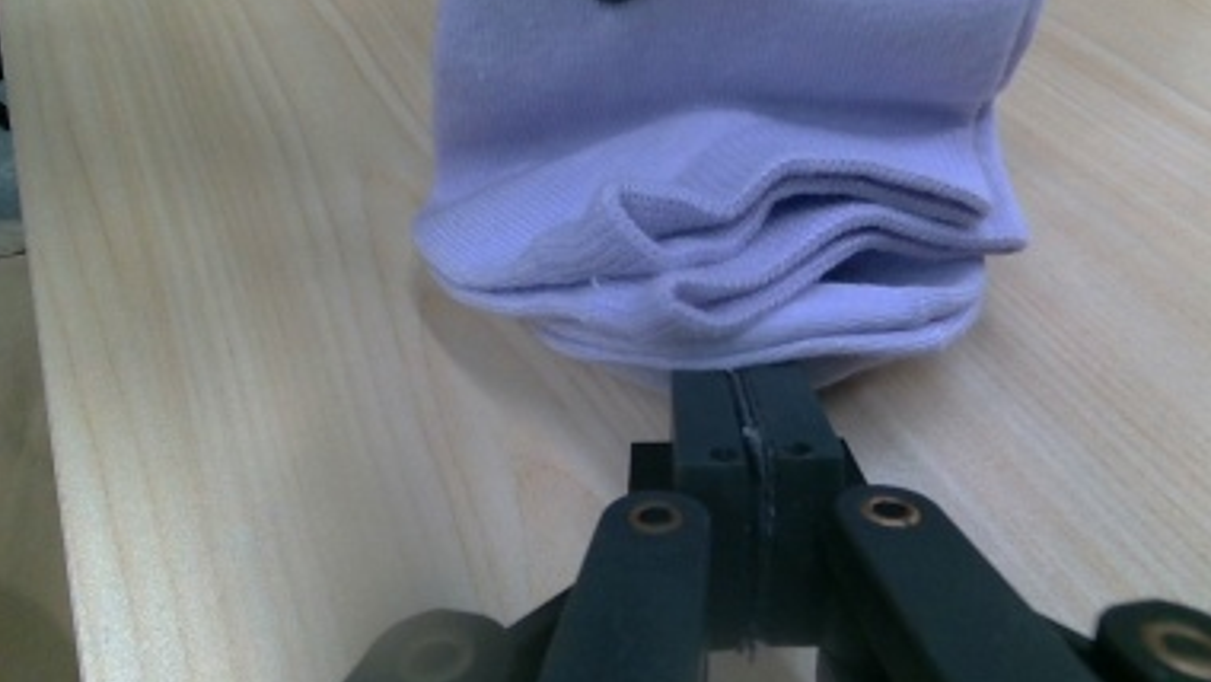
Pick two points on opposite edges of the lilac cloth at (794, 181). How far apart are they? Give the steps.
Physical size ≈ 8.3 cm
Edges: (438, 181), (1005, 181)
Size in pixels = 1005 - 438 = 567 px
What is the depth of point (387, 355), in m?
0.128
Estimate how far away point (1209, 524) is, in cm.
10.2
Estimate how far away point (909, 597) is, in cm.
4.9
